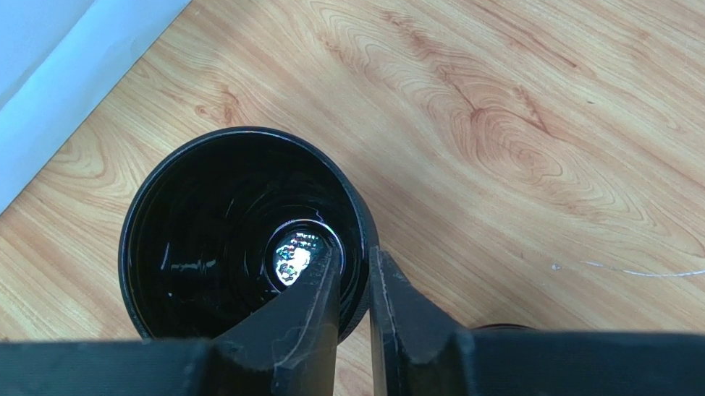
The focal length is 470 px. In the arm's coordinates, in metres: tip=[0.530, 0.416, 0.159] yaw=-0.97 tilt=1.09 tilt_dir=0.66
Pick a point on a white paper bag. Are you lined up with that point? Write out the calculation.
White paper bag: pixel (30, 23)
Spot straight below the gripper: (378, 280)
Offset right in the picture ≈ -0.176 m
Offset up in the picture ≈ 0.132 m
Picture right, in the arm's axes = (cos(yaw), sin(yaw)) = (cos(-0.97), sin(-0.97)) = (0.565, -0.825)
Picture up, in the arm's axes = (-sin(yaw), cos(yaw)) = (0.825, 0.565)
Move = offset right × picture right + offset up × picture up = -0.176 × (0.565, -0.825) + 0.132 × (0.825, 0.565) = (0.009, 0.220) m
New position = tip + move = (0.530, 0.416) + (0.009, 0.220) = (0.539, 0.636) m
Distance to move = √(0.009² + 0.220²) = 0.220 m
Lined up (within 0.02 m)? 0.220 ≥ 0.02, so no
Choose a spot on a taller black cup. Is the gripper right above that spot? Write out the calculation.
Taller black cup: pixel (248, 202)
Spot straight below the gripper: (378, 280)
Offset right in the picture ≈ -0.049 m
Offset up in the picture ≈ 0.029 m
Picture right, in the arm's axes = (cos(yaw), sin(yaw)) = (cos(-0.97), sin(-0.97)) = (0.565, -0.825)
Picture up, in the arm's axes = (-sin(yaw), cos(yaw)) = (0.825, 0.565)
Move = offset right × picture right + offset up × picture up = -0.049 × (0.565, -0.825) + 0.029 × (0.825, 0.565) = (-0.004, 0.057) m
New position = tip + move = (0.530, 0.416) + (-0.004, 0.057) = (0.526, 0.473) m
Distance to move = √((-0.004)² + 0.057²) = 0.057 m
Lined up (within 0.02 m)? 0.057 ≥ 0.02, so no
